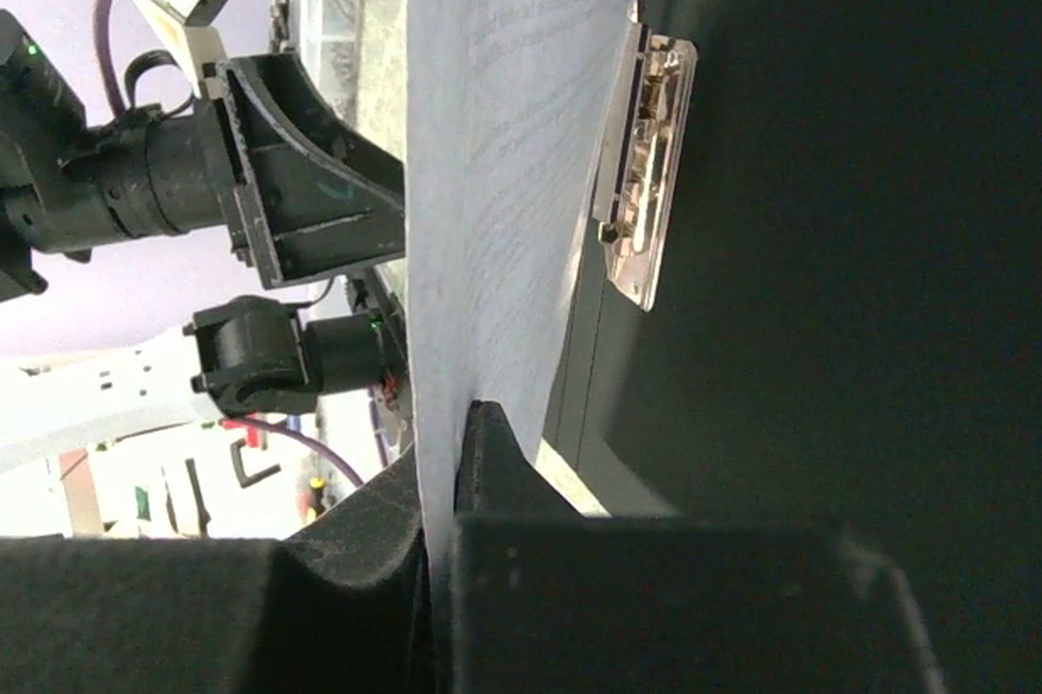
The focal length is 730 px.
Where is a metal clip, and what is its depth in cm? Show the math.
Position in the image: (638, 162)
Opposite edges: (617, 286), (661, 35)
Span in the image = √((661 − 617)² + (286 − 35)²) = 255 px
Actual span ≈ 9.8 cm
Depth = focal length × actual span ÷ span in the image = 730 × 9.8 ÷ 255 = 28.1 cm
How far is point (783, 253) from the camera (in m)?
0.22
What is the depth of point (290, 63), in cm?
40.0
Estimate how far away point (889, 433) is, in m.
0.20
